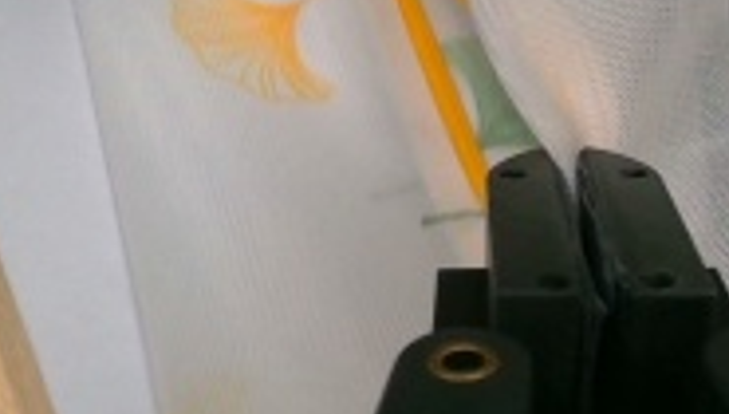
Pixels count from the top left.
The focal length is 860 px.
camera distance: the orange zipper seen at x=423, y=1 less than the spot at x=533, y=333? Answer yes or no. No.
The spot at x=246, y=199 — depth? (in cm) ~20.0 cm.
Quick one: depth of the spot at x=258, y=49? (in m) ~0.220 m.
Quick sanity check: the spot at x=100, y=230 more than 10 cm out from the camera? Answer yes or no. Yes.
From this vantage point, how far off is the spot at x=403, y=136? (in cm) ~20.6 cm.
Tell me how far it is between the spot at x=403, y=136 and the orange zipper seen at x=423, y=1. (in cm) ~4.0 cm.
